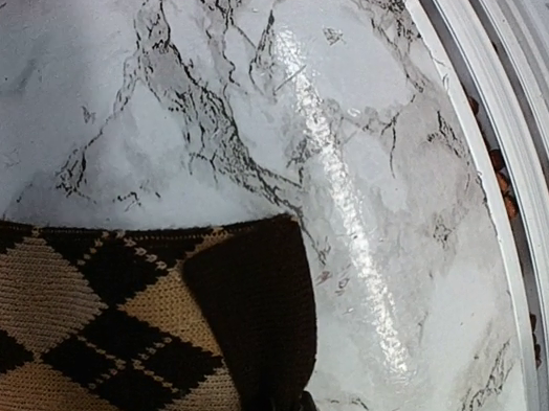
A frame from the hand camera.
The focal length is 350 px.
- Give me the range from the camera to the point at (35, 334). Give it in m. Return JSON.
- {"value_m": 0.084}
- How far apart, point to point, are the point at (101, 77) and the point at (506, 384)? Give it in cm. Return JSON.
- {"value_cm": 18.5}
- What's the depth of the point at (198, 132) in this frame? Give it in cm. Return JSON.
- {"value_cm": 10.2}
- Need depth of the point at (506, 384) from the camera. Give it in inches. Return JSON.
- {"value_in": 4.2}
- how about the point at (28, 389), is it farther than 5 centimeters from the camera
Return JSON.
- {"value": true}
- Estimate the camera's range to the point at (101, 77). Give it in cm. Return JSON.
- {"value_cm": 9.9}
